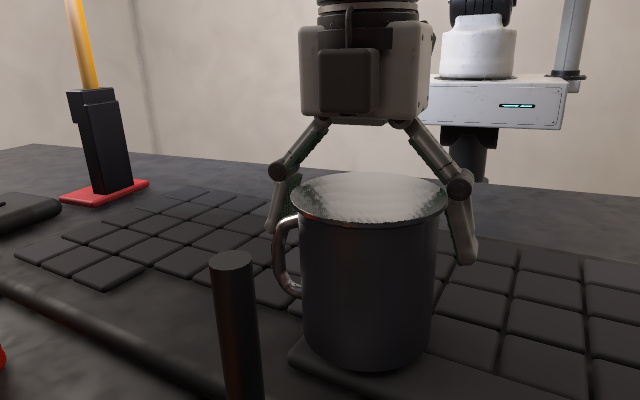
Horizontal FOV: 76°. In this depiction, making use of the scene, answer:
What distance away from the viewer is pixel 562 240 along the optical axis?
1.642ft

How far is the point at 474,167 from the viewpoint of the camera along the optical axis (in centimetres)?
106.4

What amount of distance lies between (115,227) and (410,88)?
41.0 cm

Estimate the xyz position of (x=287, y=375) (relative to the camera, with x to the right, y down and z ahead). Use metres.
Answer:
(-0.022, 0.118, 0.274)

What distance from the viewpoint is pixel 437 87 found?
0.934 meters

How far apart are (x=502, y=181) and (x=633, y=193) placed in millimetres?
636

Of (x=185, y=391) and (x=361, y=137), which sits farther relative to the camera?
(x=361, y=137)

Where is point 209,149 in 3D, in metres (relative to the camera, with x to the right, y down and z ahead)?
(-0.851, -0.389, 3.150)

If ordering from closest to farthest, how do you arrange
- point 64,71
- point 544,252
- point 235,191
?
point 544,252
point 235,191
point 64,71

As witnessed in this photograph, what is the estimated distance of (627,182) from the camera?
2153 millimetres

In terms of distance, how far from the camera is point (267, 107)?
283.6cm

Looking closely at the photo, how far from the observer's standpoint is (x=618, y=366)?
26.3cm

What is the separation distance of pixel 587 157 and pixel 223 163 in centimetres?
209.4

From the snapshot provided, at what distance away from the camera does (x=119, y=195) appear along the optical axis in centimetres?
67.3

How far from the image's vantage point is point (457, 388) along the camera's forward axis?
0.243m

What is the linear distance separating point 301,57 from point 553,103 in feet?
2.578

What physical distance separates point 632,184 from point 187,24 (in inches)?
114.37

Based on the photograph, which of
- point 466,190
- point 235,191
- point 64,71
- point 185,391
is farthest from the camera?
point 64,71

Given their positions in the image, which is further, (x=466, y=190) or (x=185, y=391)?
(x=185, y=391)

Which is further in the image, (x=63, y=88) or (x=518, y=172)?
(x=63, y=88)

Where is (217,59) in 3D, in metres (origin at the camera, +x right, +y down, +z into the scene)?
(-0.718, -0.984, 2.866)

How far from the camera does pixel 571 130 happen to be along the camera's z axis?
7.135 ft

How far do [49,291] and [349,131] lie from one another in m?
2.383
